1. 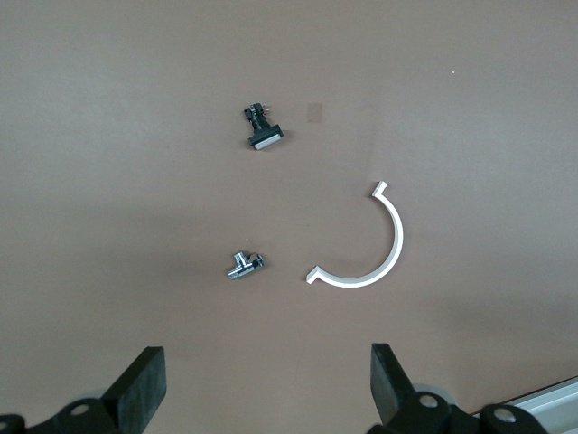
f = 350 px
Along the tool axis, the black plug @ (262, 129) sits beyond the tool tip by 0.366 meters.
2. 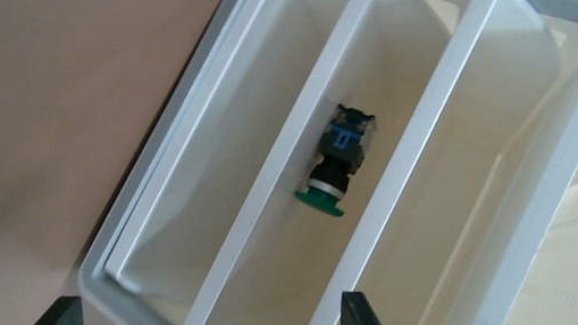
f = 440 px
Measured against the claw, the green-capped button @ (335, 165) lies right.
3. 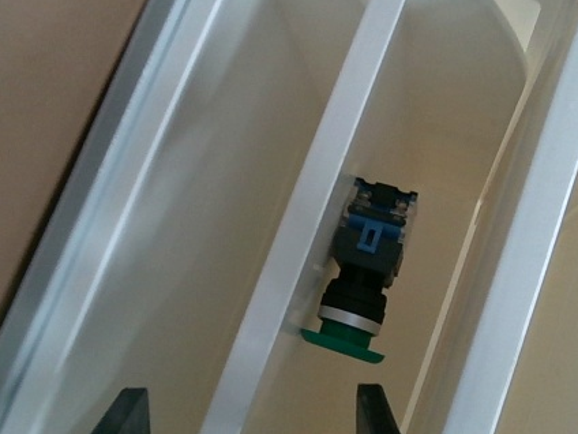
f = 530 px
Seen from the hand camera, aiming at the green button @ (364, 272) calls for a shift up.
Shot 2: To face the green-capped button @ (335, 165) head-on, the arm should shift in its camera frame up.
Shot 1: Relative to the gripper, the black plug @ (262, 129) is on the left.
